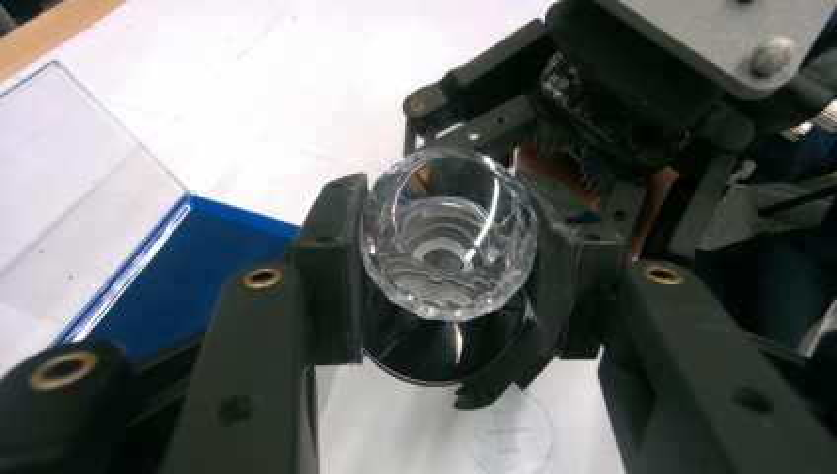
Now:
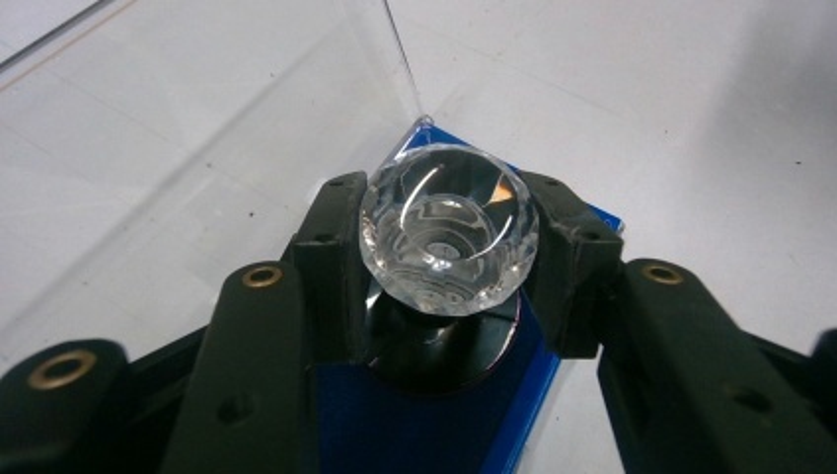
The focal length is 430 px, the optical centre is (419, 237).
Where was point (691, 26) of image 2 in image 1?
[407, 92]
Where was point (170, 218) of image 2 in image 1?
[7, 292]
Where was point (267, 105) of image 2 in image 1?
[87, 202]
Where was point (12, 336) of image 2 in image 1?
out of view
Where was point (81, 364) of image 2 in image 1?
on the gripper
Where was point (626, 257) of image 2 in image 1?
hidden
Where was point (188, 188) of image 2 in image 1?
[22, 269]
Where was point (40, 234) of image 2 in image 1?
out of view
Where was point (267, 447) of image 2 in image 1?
on the gripper
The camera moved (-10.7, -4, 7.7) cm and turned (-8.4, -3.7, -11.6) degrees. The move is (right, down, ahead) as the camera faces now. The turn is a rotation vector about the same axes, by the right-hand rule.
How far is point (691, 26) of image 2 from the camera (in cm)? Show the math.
Match in image 1: (407, 92)
Lens distortion: small
With the camera's turn undone = (407, 92) rotated by (8.4, 3.7, 11.6) degrees = (473, 21)
Parallax in x = 473 - 691 = -218 px
Pixels from centre = 473 - 419 = 54 px
Depth = (focal length × move right - pixels from centre × move ahead) / parallax = (430 × (-10.7) - 54 × 7.7) / (-218) = (-4601 - 415.8) / (-218) = -5016.8 / (-218) = 23.0 cm
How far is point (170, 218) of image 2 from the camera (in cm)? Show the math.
Match in image 1: (7, 292)
Lens distortion: small
With the camera's turn undone = (7, 292) rotated by (8.4, 3.7, 11.6) degrees = (59, 151)
Parallax in x = 59 - 170 = -111 px
Pixels from centre = 59 - 419 = -360 px
Depth = (focal length × move right - pixels from centre × move ahead) / parallax = (430 × (-10.7) - (-360) × 7.7) / (-111) = (-4601 - (-2772)) / (-111) = -1829 / (-111) = 16.5 cm
